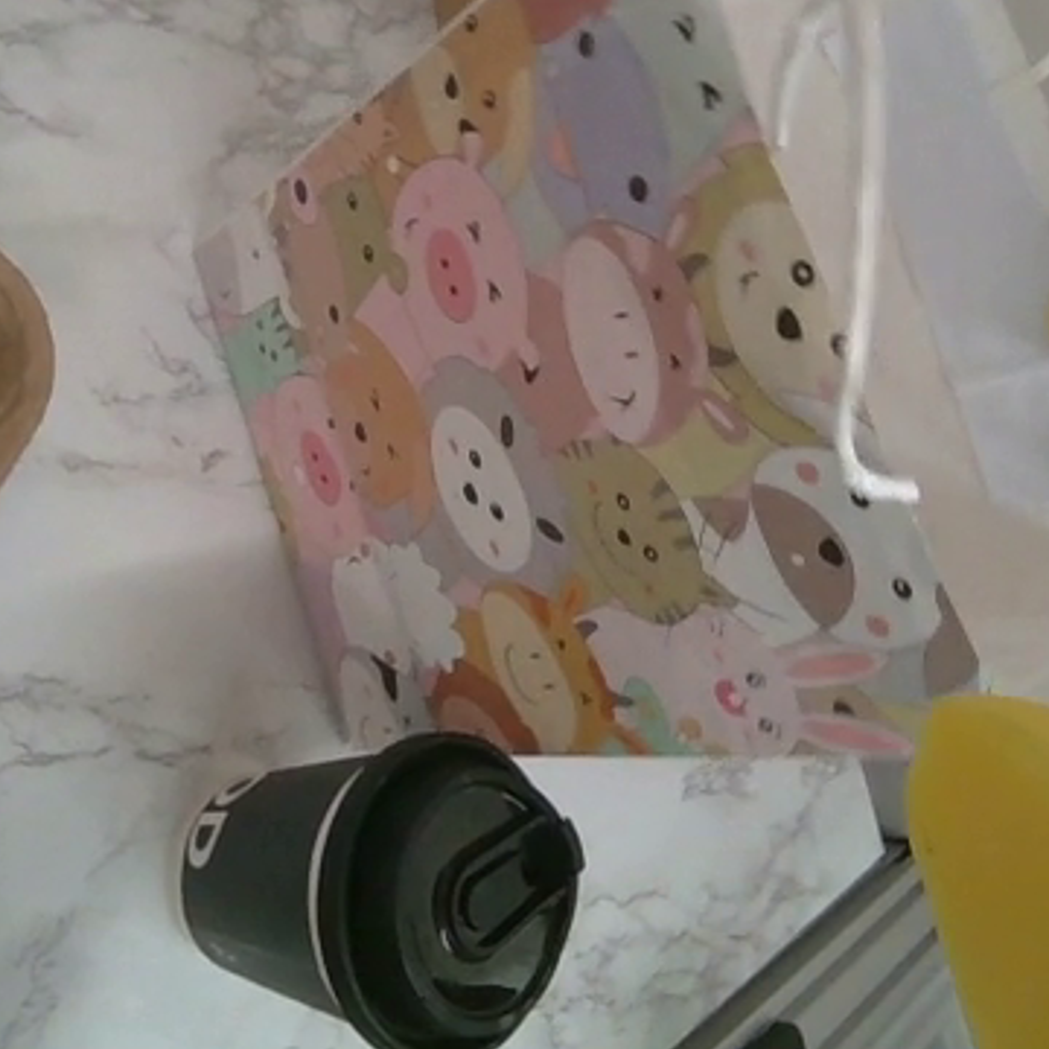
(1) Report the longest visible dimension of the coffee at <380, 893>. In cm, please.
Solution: 11.9
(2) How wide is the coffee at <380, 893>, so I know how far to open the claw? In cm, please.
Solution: 8.3
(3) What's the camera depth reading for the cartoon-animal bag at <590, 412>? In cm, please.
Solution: 29.1
